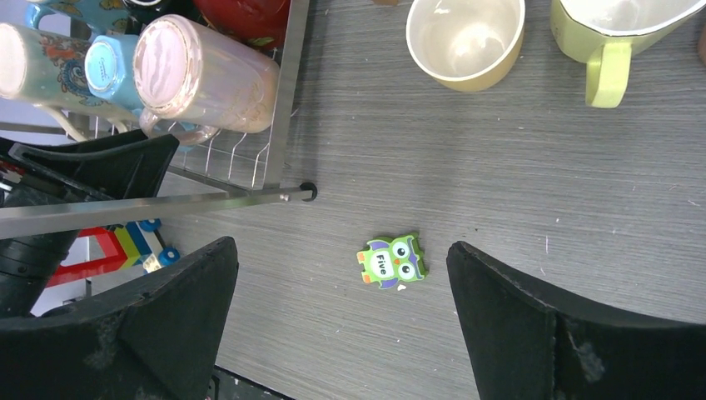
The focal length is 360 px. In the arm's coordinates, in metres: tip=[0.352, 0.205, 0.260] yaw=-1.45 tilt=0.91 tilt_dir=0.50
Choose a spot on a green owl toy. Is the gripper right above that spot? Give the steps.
Green owl toy: pixel (393, 260)
Spot straight below the gripper: (448, 210)
Error right in the image ~ -0.055 m
Error up in the image ~ -0.054 m
Image right, in the arm's axes = (cos(yaw), sin(yaw)) = (cos(-1.45), sin(-1.45)) = (0.121, -0.993)
Image up, in the arm's axes = (-sin(yaw), cos(yaw)) = (0.993, 0.121)
Move = error right * image right + error up * image up = -0.055 * (0.121, -0.993) + (-0.054) * (0.993, 0.121) = (-0.060, 0.048) m
Goal = tip + move = (0.352, 0.205) + (-0.060, 0.048) = (0.292, 0.253) m
Length of the move = sqrt((-0.060)**2 + 0.048**2) = 0.077 m
Lined up (within 0.02 m)? 0.077 >= 0.02, so no
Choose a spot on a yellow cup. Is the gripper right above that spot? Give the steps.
Yellow cup: pixel (464, 37)
Spot straight below the gripper: (448, 210)
Error right in the image ~ 0.016 m
Error up in the image ~ 0.166 m
Image right, in the arm's axes = (cos(yaw), sin(yaw)) = (cos(-1.45), sin(-1.45)) = (0.121, -0.993)
Image up, in the arm's axes = (-sin(yaw), cos(yaw)) = (0.993, 0.121)
Move = error right * image right + error up * image up = 0.016 * (0.121, -0.993) + 0.166 * (0.993, 0.121) = (0.167, 0.004) m
Goal = tip + move = (0.352, 0.205) + (0.167, 0.004) = (0.519, 0.209) m
Length of the move = sqrt(0.167**2 + 0.004**2) = 0.167 m
Lined up (within 0.02 m)? 0.167 >= 0.02, so no
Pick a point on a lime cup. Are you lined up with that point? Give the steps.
Lime cup: pixel (612, 33)
Spot straight below the gripper: (448, 210)
Error right in the image ~ 0.115 m
Error up in the image ~ 0.114 m
Image right, in the arm's axes = (cos(yaw), sin(yaw)) = (cos(-1.45), sin(-1.45)) = (0.121, -0.993)
Image up, in the arm's axes = (-sin(yaw), cos(yaw)) = (0.993, 0.121)
Move = error right * image right + error up * image up = 0.115 * (0.121, -0.993) + 0.114 * (0.993, 0.121) = (0.127, -0.100) m
Goal = tip + move = (0.352, 0.205) + (0.127, -0.100) = (0.479, 0.105) m
Length of the move = sqrt(0.127**2 + (-0.100)**2) = 0.162 m
Lined up (within 0.02 m)? 0.162 >= 0.02, so no
